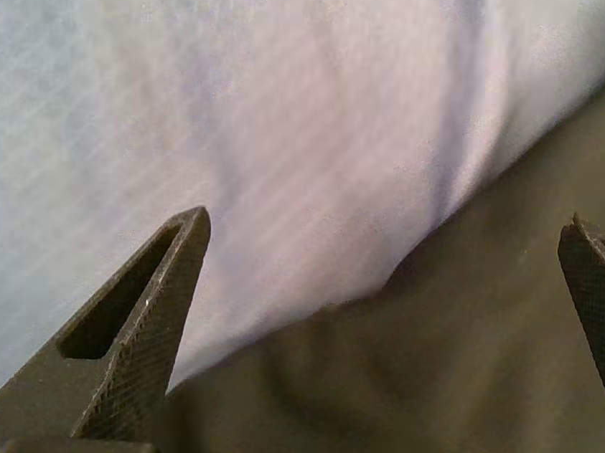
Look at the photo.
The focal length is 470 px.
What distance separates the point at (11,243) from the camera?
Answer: Approximately 15.4 centimeters.
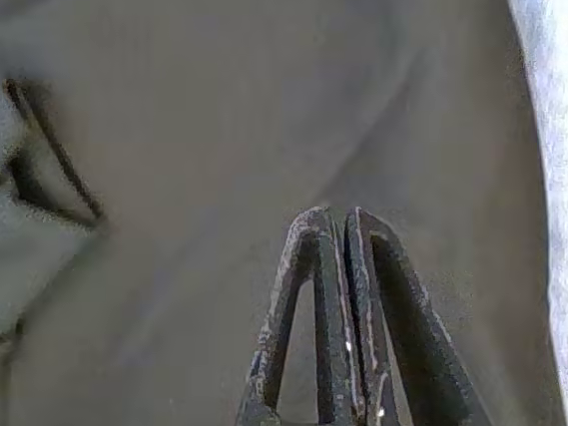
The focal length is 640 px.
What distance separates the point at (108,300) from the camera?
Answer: Approximately 24.1 centimeters.
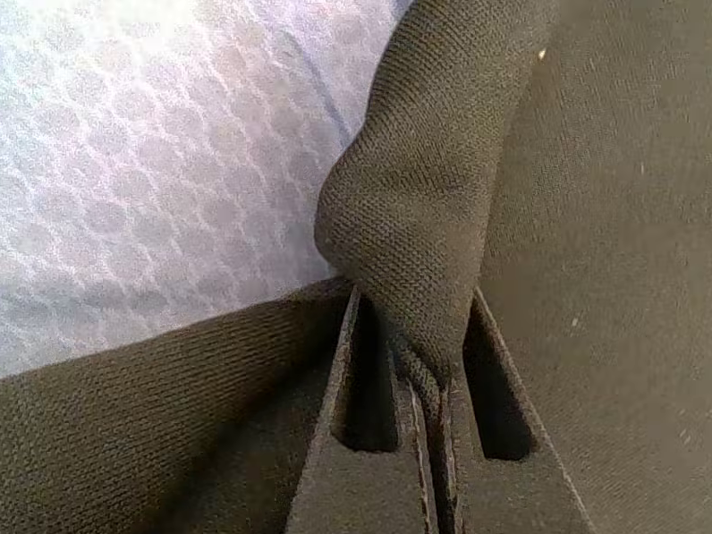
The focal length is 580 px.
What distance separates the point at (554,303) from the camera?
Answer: Approximately 14.7 centimeters.
